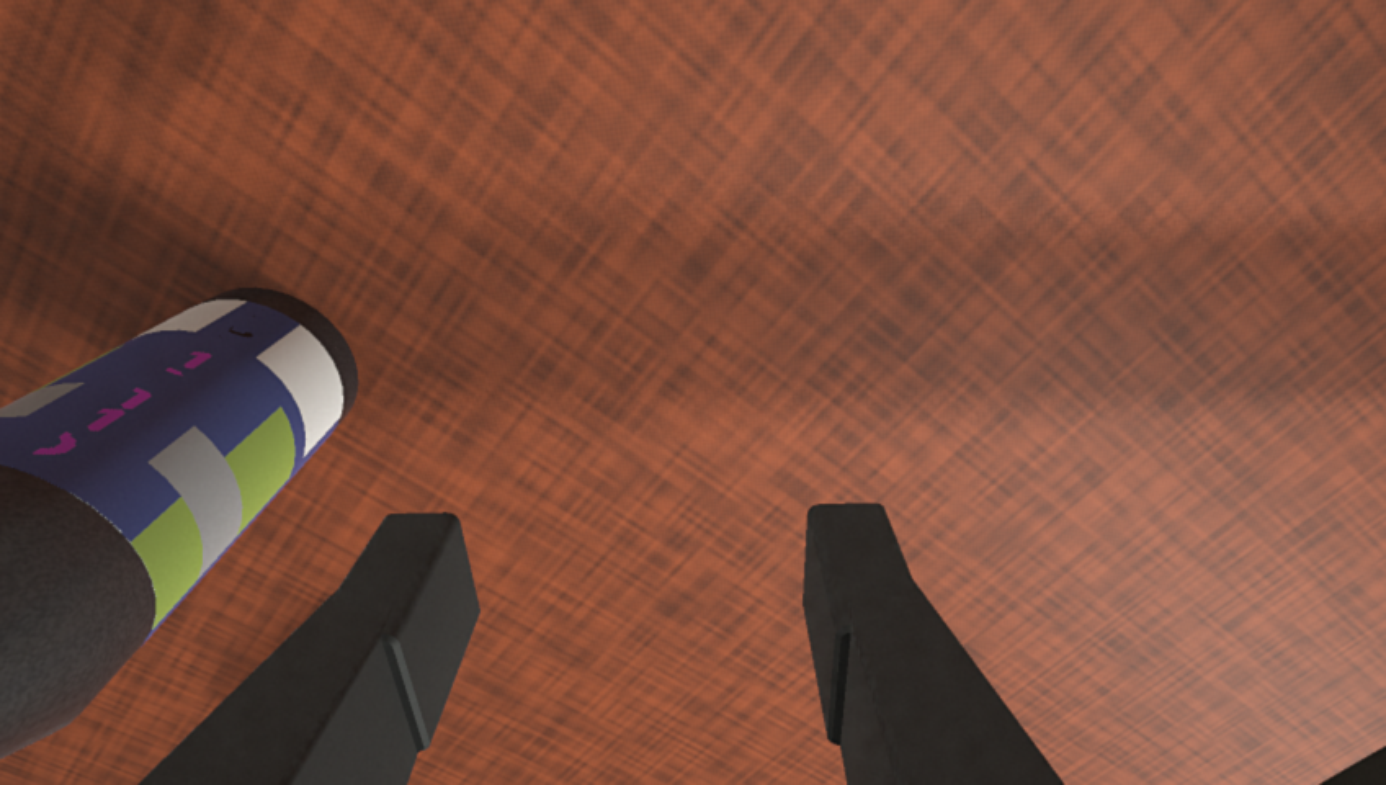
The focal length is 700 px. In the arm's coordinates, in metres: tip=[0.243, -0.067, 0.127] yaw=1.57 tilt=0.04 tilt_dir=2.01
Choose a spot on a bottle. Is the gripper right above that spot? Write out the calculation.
Bottle: pixel (147, 486)
Spot straight below the gripper: (658, 236)
Error right in the image ≈ -0.127 m
Error up in the image ≈ -0.032 m
Image right, in the arm's axes = (cos(yaw), sin(yaw)) = (cos(1.57), sin(1.57)) = (0.001, 1.000)
Image up, in the arm's axes = (-sin(yaw), cos(yaw)) = (-1.000, 0.001)
Move = error right * image right + error up * image up = -0.127 * (0.001, 1.000) + (-0.032) * (-1.000, 0.001) = (0.032, -0.127) m
New position = tip + move = (0.243, -0.067) + (0.032, -0.127) = (0.275, -0.194) m
Length of the move = sqrt(0.032^2 + (-0.127)^2) = 0.131 m
Lined up (within 0.02 m)? 0.131 >= 0.02, so no
